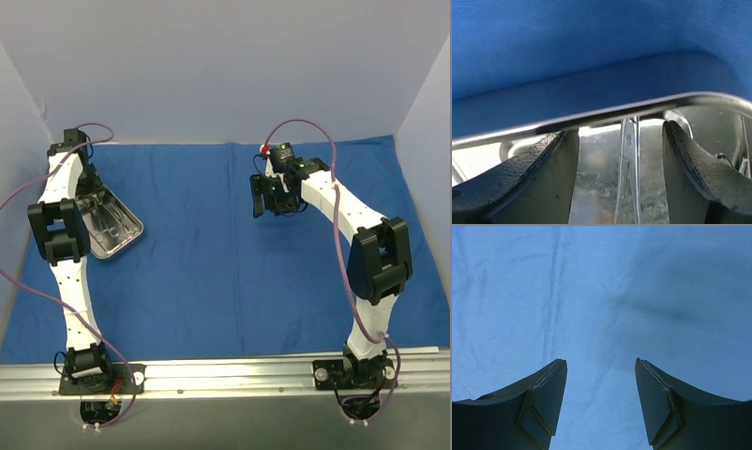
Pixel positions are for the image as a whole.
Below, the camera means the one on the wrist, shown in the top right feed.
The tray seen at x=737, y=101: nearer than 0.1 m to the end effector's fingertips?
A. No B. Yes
B. Yes
